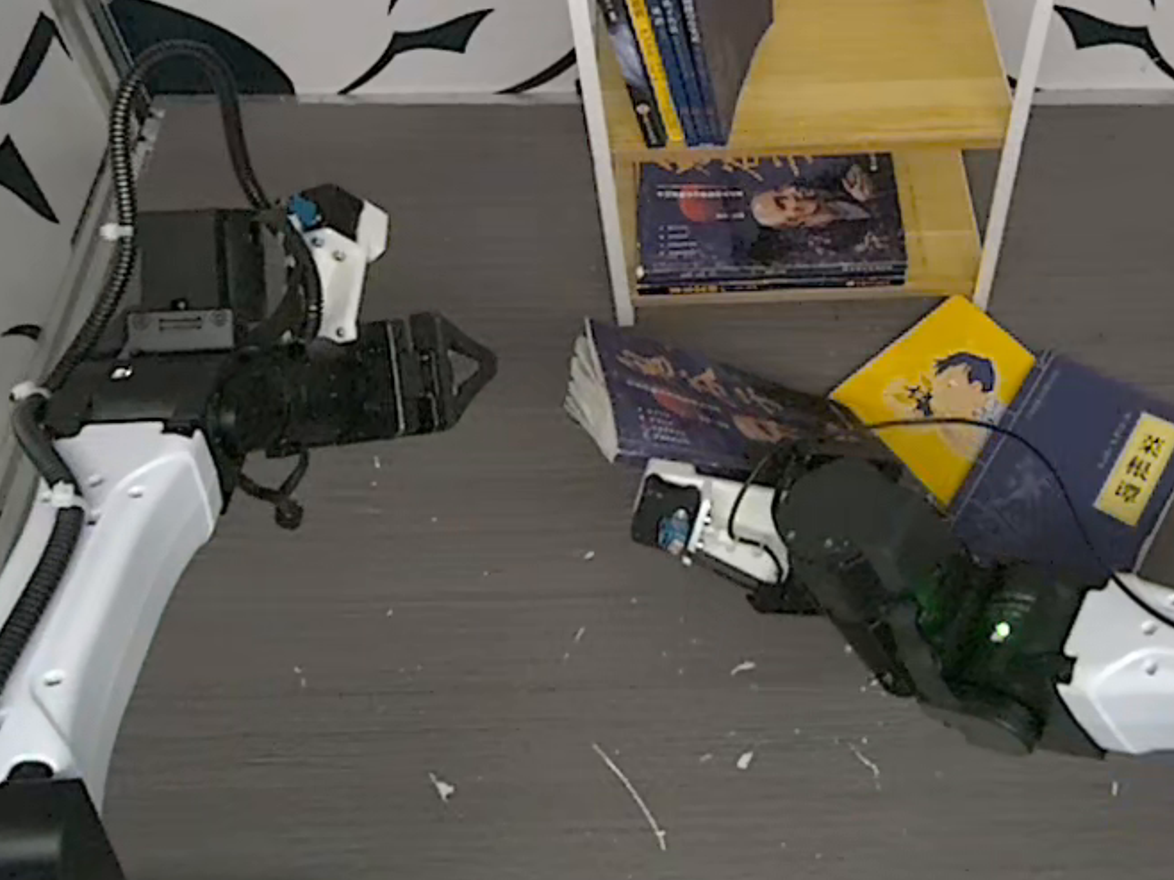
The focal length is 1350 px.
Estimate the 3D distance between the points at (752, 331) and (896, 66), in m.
0.236
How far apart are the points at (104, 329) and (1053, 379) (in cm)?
66.7
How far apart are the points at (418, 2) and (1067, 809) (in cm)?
82.5
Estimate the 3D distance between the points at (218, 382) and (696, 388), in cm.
36.2
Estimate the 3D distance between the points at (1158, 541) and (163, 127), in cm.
92.5
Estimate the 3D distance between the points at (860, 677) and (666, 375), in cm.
24.0
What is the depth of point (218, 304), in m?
0.666
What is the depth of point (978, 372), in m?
1.041
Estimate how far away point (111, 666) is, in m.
0.499
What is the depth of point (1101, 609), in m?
0.598
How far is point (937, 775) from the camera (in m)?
0.861
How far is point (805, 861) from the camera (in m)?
0.825
